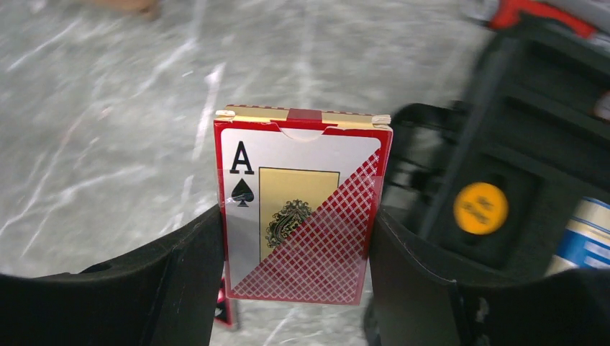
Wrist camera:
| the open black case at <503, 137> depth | 29.0 centimeters |
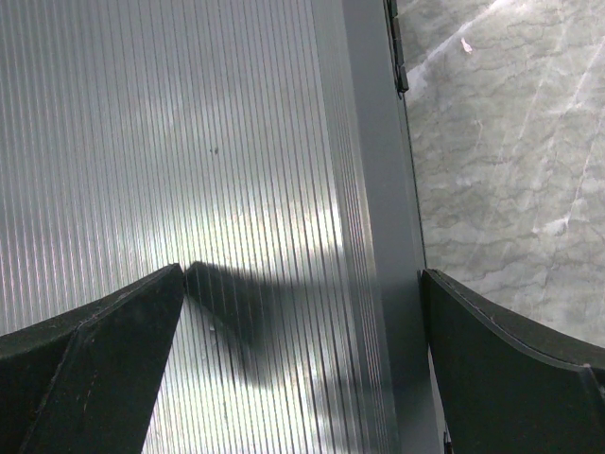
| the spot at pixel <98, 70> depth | 16.8 centimeters |
